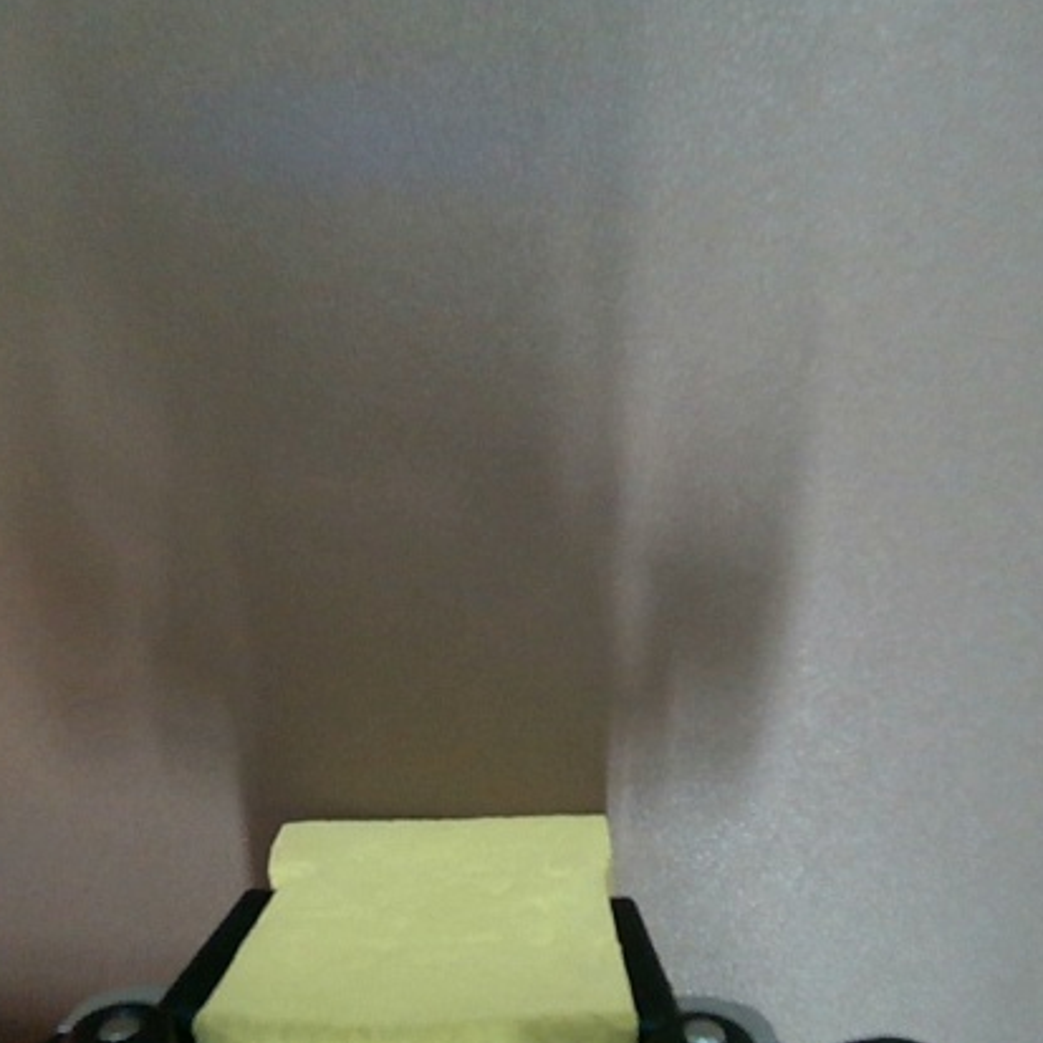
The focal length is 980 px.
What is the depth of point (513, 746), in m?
0.171
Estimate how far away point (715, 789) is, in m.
0.169
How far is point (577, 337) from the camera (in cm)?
15.3
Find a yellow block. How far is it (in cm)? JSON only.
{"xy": [417, 1031], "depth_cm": 12.1}
